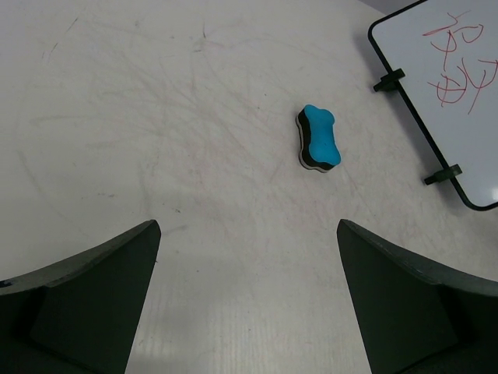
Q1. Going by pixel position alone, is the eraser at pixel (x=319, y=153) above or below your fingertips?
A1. above

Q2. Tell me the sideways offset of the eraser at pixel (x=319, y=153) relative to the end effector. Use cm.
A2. right: 7.0 cm

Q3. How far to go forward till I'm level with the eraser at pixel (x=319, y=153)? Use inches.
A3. 5.6 in

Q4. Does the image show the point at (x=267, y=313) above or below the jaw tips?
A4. below

